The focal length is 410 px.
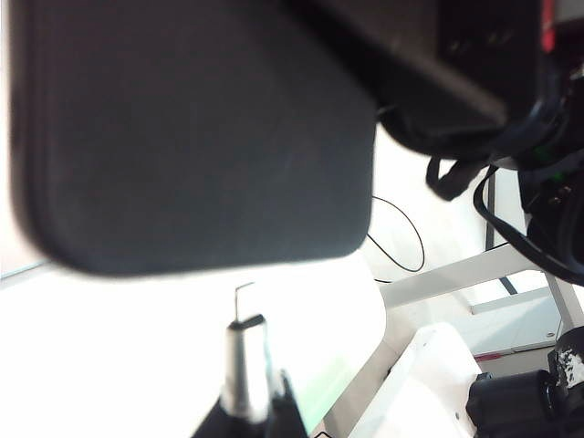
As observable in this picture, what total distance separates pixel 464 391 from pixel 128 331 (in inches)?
11.15

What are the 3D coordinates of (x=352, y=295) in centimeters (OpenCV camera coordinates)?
(5.4, 7.6, 42.1)

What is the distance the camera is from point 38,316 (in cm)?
22.2

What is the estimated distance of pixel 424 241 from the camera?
2140 mm

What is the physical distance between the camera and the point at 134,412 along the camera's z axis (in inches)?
9.31

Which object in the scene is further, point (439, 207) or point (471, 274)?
point (439, 207)

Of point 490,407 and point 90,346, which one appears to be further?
point 490,407

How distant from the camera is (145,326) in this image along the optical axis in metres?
0.260

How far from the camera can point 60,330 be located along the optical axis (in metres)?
0.227

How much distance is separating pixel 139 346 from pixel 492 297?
246.4cm

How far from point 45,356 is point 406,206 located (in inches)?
80.75

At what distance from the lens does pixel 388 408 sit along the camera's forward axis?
29.9 cm

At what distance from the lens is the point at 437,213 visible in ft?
7.859

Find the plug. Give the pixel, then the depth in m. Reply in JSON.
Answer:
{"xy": [245, 359], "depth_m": 0.082}

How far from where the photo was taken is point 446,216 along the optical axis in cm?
247.5

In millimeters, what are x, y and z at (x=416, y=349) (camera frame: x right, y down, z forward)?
(103, 115, 367)

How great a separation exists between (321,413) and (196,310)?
135 millimetres

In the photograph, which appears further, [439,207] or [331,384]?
[439,207]

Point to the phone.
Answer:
[192,137]
